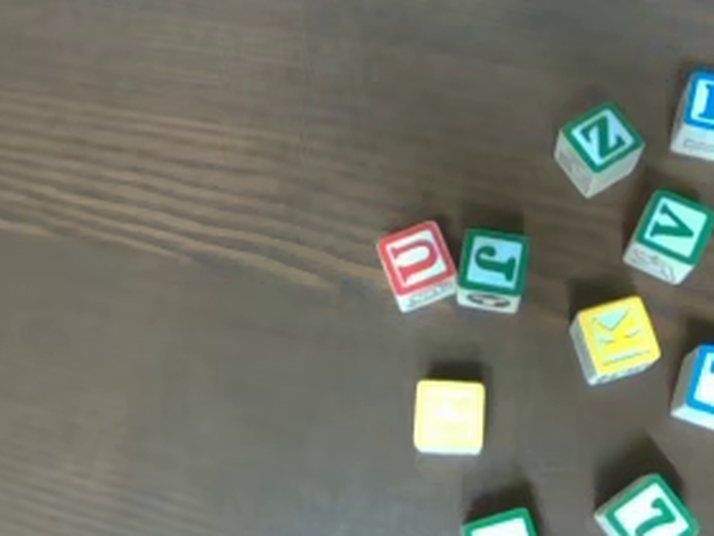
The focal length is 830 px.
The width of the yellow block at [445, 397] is 31 mm.
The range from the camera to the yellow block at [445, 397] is 372 mm.
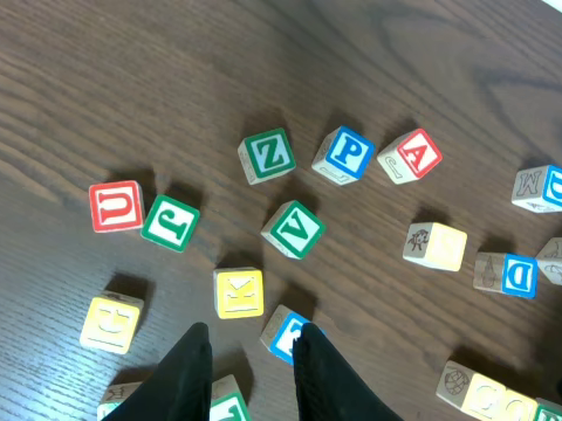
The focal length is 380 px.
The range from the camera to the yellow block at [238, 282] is 252 mm.
